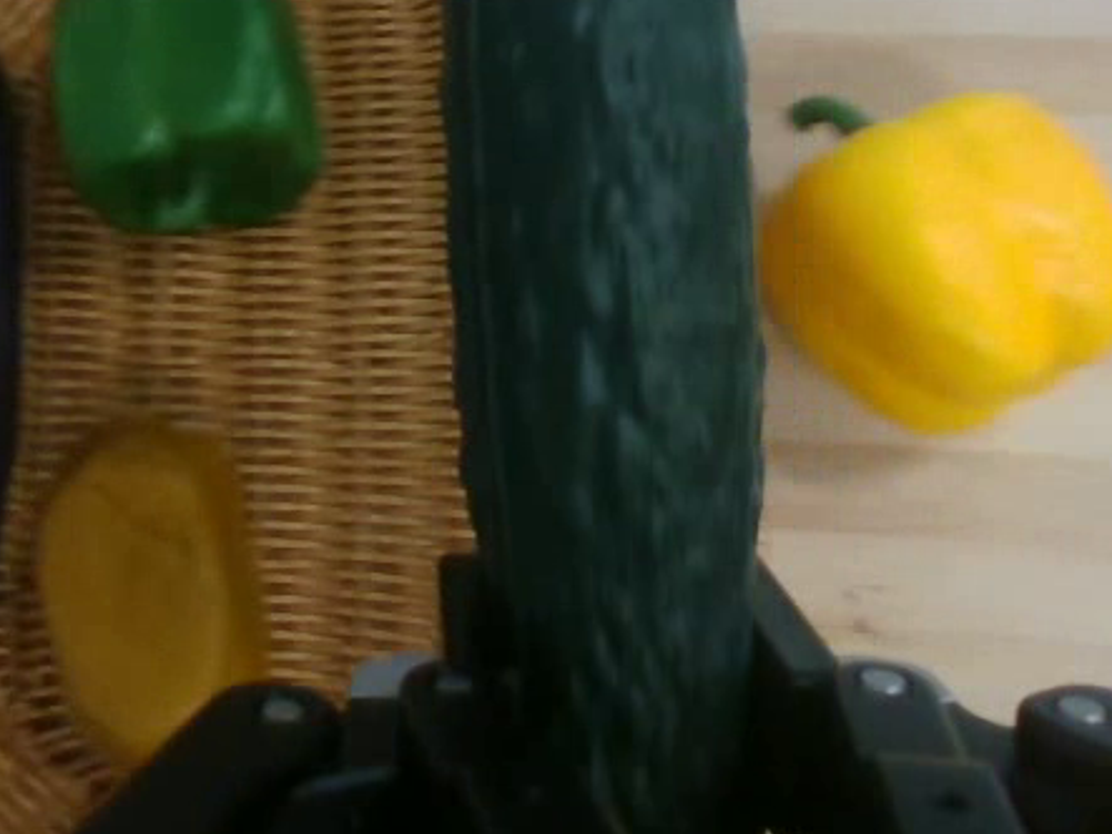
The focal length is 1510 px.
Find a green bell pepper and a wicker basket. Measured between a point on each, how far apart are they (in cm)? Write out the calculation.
Green bell pepper: pixel (187, 114), depth ≈ 39.9 cm
Wicker basket: pixel (297, 337), depth ≈ 42.8 cm
Offset across the image ≈ 6.5 cm
Depth offset = 42.8 - 39.9 = 2.9 cm
Straight-line distance = √(offset across the image² + depth offset²) = √(6.5² + 2.9²) = 7.1 cm
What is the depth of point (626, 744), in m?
0.14
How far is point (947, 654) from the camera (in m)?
0.40
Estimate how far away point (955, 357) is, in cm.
36.0
